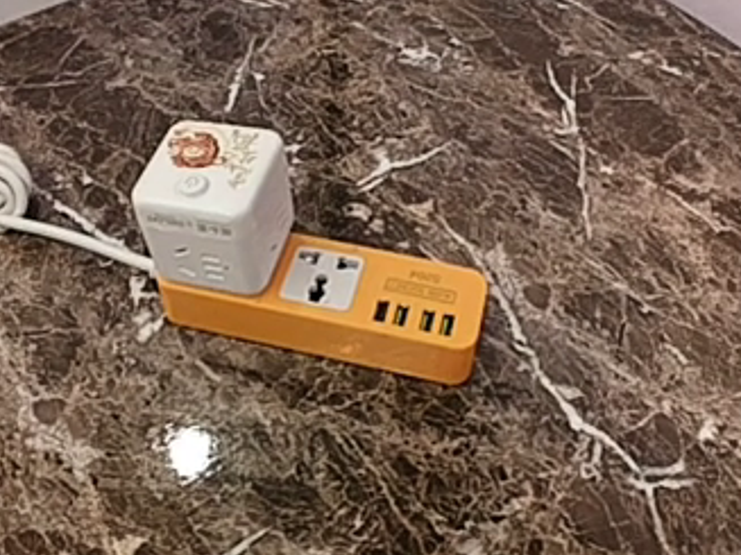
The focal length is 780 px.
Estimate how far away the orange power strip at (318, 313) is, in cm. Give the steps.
True size ≈ 5.7 cm
Endpoints: (310, 355), (334, 242)
Size in pixels = √((334 − 310)² + (355 − 242)²) = 116 px
Distance from the camera = focal length × true size ÷ size in pixels = 780 × 5.7 ÷ 116 = 38.3 cm
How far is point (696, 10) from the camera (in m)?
0.593
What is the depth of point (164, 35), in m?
0.535
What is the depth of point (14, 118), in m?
0.484
